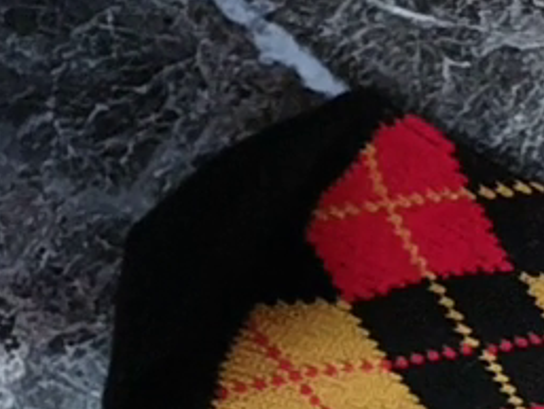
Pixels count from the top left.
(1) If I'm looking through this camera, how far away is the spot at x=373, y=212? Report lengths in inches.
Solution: 5.2 in.
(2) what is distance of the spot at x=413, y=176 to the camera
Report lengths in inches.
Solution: 5.2 in.
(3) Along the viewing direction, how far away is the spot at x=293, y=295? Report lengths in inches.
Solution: 5.3 in.
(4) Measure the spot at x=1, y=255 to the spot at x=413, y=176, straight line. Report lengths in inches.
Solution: 3.1 in.
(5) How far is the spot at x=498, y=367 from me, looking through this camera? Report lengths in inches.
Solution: 5.7 in.
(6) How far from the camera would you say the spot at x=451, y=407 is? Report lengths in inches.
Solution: 5.7 in.
